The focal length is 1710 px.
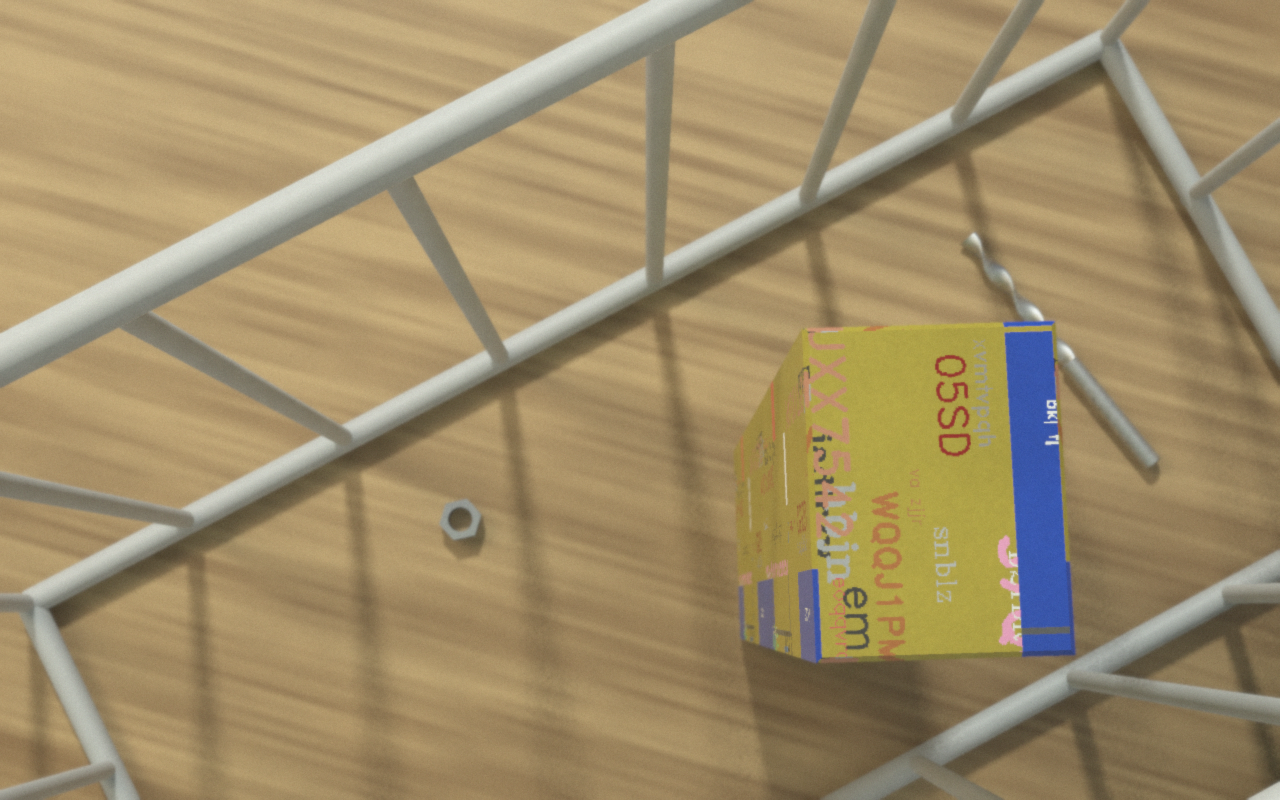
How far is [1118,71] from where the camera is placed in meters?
0.450

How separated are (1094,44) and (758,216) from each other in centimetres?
10.0

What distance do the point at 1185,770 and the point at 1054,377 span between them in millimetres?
226

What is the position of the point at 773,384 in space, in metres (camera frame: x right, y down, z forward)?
(0.024, -0.003, 0.306)

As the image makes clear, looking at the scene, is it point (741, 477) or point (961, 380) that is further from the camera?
point (741, 477)

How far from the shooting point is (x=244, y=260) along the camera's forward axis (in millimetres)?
248

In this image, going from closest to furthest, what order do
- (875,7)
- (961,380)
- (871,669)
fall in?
(961,380), (875,7), (871,669)

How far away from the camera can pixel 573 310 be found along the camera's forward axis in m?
0.443

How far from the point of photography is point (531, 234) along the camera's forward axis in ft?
1.487

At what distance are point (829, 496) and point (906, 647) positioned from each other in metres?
0.024

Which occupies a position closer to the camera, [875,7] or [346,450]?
[875,7]

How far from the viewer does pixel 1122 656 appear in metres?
0.431

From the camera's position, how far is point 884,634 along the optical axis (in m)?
0.244

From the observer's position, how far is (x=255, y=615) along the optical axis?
1.448 ft

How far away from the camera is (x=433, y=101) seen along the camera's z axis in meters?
0.458

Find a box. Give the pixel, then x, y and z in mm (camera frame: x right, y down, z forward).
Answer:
(907,497), at (38, 14, 246)

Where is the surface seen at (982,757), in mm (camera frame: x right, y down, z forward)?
(87, 91, 436)

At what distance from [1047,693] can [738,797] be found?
0.082 metres
